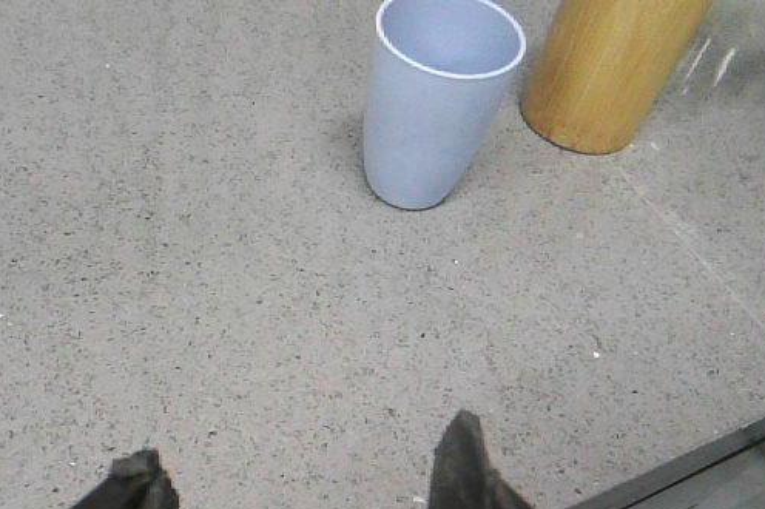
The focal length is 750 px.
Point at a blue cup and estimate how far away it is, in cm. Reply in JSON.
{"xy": [446, 57], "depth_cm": 43.3}
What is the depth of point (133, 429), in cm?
35.7
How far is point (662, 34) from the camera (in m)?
0.439
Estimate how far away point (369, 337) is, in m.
0.402
